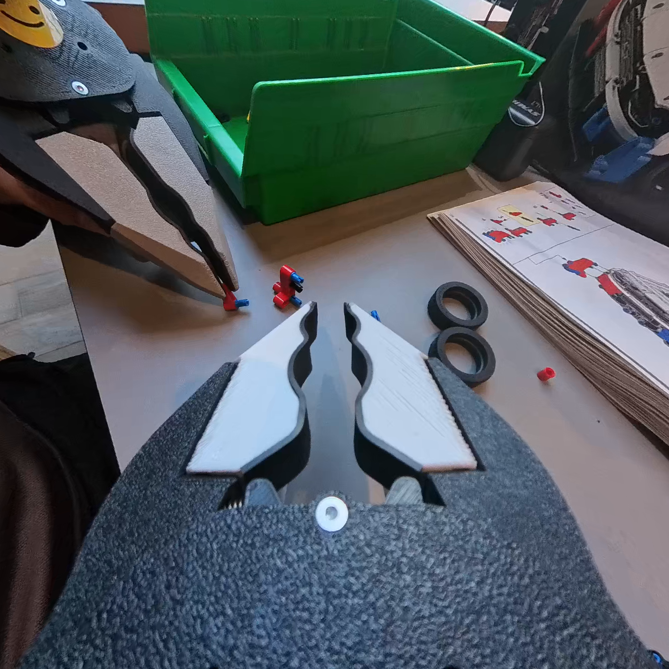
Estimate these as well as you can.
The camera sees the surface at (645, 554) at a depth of 0.155 meters.
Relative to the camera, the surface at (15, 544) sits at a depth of 0.154 meters.
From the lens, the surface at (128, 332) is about 0.179 meters away.
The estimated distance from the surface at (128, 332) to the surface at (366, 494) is 0.175 meters.
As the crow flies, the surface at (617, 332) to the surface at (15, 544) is 0.398 meters.
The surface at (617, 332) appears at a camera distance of 0.200 meters.
